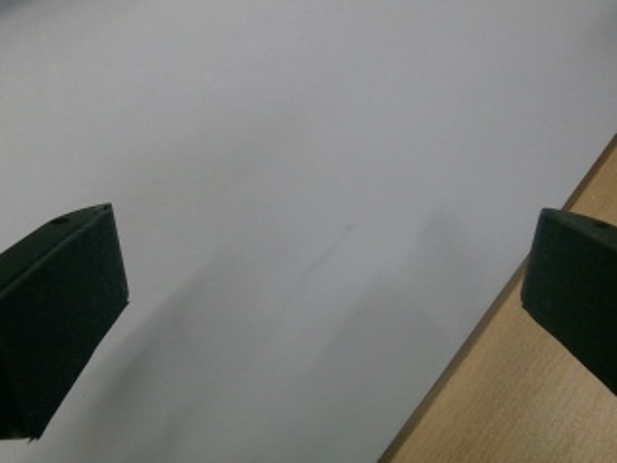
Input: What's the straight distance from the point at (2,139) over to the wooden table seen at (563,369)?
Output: roughly 19.7 cm
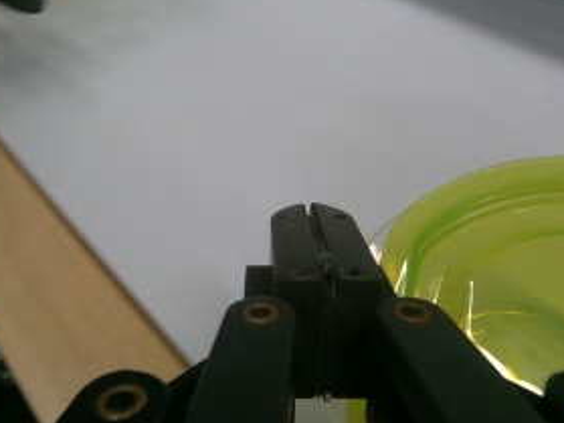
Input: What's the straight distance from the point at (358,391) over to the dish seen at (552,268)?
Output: roughly 9.9 cm
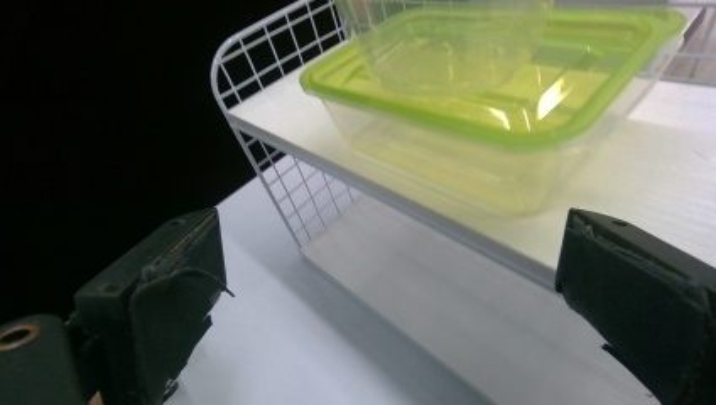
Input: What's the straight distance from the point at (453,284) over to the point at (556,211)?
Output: roughly 21.3 cm
